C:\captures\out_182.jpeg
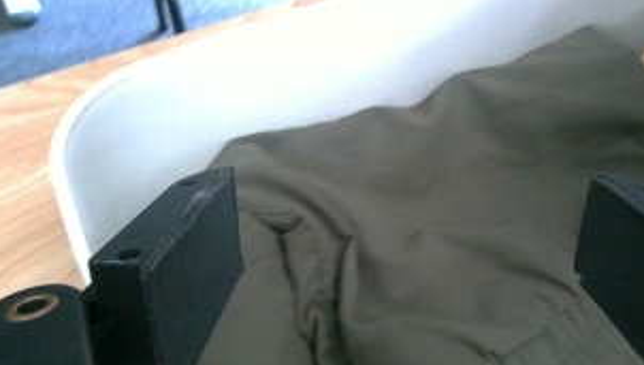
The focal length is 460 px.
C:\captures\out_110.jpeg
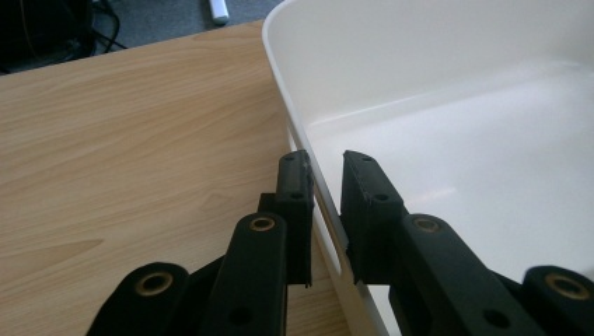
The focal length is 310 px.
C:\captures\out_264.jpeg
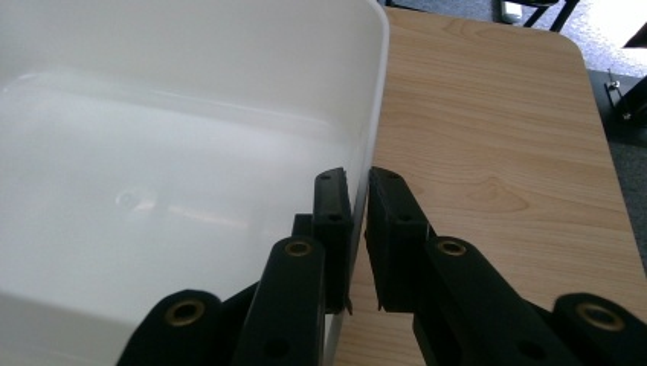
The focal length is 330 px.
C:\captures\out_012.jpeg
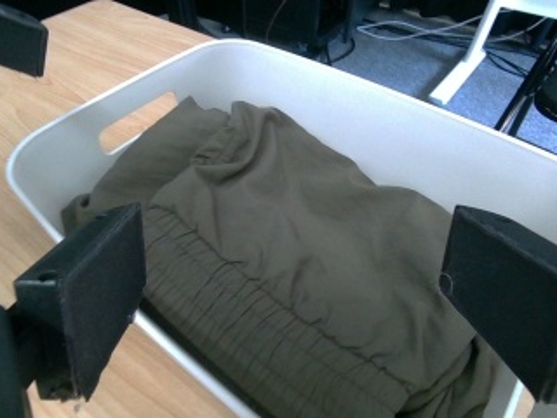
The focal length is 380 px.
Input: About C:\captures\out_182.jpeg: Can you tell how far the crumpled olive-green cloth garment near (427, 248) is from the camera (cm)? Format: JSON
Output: {"result_cm": 18.9}
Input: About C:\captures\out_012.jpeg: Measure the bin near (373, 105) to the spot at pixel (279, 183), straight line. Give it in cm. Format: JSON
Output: {"result_cm": 8.4}
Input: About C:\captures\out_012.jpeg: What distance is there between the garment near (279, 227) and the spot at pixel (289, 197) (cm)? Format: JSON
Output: {"result_cm": 3.9}
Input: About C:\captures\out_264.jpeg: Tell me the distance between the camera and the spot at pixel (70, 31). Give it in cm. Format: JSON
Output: {"result_cm": 22.7}
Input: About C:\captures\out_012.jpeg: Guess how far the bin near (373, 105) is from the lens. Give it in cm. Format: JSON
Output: {"result_cm": 26.0}
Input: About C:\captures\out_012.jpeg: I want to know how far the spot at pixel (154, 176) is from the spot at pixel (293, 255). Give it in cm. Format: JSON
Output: {"result_cm": 11.2}
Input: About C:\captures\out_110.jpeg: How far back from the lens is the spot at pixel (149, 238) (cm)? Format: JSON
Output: {"result_cm": 19.0}
